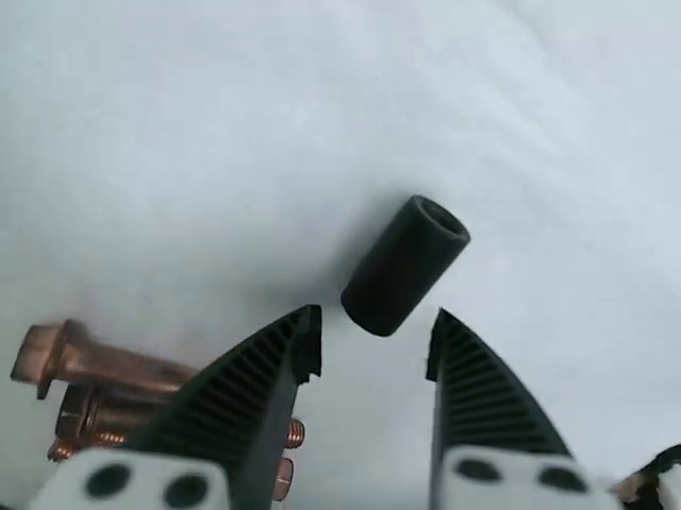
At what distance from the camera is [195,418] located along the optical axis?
0.090 meters

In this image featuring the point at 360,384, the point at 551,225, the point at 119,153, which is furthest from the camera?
the point at 360,384

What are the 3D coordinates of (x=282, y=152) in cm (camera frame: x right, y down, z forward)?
(-1.6, -2.4, 11.2)

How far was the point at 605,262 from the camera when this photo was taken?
0.463 ft

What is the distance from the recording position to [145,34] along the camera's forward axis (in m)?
0.095

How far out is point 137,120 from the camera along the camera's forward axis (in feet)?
0.344

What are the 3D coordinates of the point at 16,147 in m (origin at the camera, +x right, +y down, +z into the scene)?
(-0.073, -0.024, 0.105)

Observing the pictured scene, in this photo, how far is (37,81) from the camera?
0.322 ft

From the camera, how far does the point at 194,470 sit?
7.7cm

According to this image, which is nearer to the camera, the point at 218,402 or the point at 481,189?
the point at 218,402

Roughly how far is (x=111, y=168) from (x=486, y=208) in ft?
0.303

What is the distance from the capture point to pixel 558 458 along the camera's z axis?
0.077 meters

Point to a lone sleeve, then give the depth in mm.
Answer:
(404, 266), 120 mm

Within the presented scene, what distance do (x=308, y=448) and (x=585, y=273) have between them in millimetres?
113

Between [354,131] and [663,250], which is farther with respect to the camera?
[663,250]

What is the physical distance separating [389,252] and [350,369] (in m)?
0.053

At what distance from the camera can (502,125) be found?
113mm

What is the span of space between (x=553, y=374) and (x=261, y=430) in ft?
0.380
